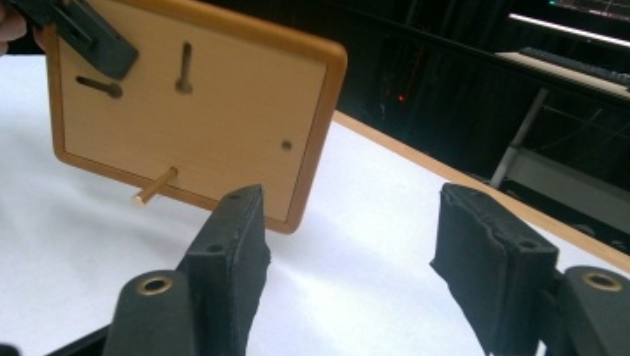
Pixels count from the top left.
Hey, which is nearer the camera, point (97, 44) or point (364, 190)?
Point (97, 44).
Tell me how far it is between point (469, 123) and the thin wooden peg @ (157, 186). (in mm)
2020 millimeters.
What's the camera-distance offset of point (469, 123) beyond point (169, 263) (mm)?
1759 millimeters.
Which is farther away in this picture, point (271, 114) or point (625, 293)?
Point (271, 114).
